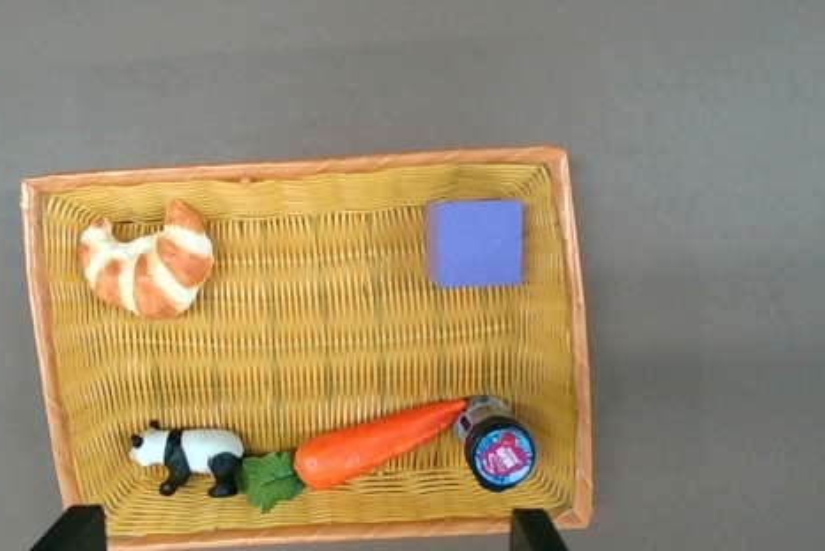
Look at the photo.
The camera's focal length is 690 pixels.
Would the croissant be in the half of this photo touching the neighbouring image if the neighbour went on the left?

Yes.

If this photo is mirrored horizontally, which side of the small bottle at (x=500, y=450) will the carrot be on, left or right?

Right.

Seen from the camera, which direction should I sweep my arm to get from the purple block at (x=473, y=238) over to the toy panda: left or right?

Left.

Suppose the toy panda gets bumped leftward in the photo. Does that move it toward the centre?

No.

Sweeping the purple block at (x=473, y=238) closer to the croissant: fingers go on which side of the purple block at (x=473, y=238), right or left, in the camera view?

Right.

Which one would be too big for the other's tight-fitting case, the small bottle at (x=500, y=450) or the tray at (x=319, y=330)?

The tray.

